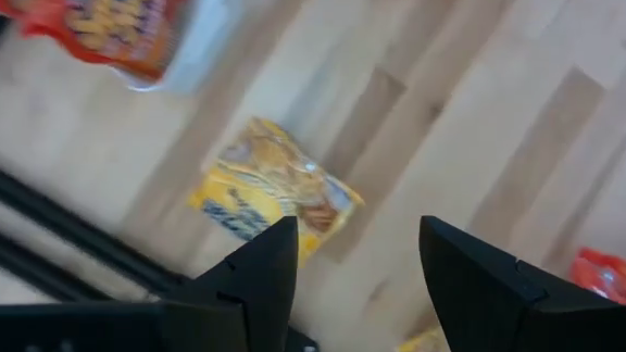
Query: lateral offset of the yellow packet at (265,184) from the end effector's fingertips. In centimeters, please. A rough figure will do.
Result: left: 7
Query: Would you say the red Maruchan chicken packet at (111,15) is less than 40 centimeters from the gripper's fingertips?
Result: Yes.
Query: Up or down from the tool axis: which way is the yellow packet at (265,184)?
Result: down
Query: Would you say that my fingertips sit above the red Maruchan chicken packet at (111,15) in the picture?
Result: No.
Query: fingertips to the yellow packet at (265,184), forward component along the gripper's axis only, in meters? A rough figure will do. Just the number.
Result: 0.20
